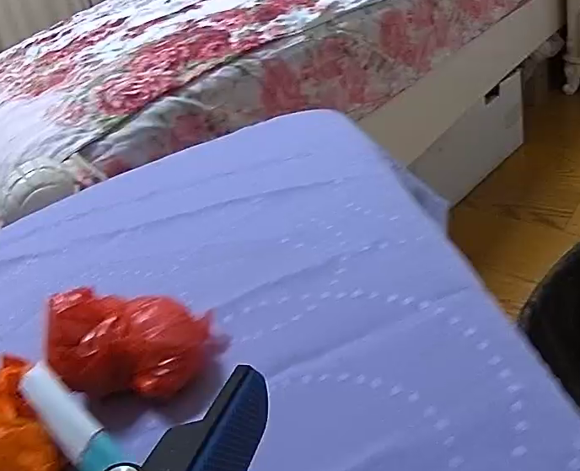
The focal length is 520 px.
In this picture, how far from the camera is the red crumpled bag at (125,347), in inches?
Approximately 8 inches.
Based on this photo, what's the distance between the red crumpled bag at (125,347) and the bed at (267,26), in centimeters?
Approximately 63 centimeters.
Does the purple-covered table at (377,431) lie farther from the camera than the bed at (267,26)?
No.
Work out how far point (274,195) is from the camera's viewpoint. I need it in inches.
Approximately 12 inches.
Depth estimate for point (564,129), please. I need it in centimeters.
Approximately 140 centimeters.
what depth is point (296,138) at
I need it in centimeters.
Approximately 37 centimeters.
